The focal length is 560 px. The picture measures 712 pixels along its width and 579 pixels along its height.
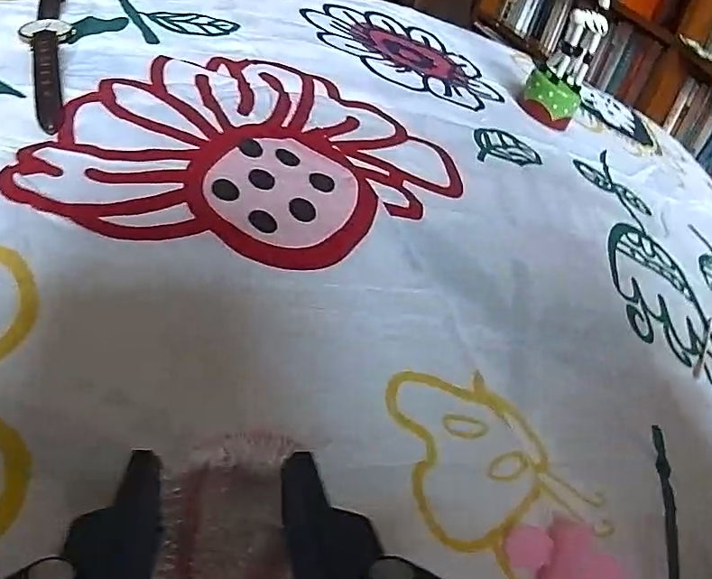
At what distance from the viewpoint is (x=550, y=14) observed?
1.482m

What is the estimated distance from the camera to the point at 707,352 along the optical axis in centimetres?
26.6

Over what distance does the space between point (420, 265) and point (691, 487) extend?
0.148 meters

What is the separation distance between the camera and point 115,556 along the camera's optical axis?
75mm

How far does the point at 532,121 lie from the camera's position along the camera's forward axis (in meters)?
0.388

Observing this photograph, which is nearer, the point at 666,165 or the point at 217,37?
the point at 217,37

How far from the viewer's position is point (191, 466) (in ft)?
0.407

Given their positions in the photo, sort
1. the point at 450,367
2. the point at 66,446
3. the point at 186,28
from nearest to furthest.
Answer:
the point at 66,446
the point at 450,367
the point at 186,28

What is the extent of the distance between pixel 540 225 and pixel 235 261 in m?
0.165

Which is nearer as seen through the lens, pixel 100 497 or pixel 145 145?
pixel 100 497

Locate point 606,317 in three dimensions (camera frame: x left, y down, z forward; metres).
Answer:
(-0.118, 0.011, 0.240)

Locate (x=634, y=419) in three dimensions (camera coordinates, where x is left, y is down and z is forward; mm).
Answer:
(-115, 49, 201)

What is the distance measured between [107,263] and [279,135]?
110 millimetres

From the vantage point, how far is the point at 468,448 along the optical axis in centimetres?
16.1

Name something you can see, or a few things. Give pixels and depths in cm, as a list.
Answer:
- flowered tablecloth [224,311]: 16.2 cm
- brown-strapped watch [48,58]: 20.8 cm

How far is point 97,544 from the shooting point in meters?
0.077

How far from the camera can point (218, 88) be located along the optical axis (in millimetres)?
254

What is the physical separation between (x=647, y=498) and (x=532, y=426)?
5.9cm
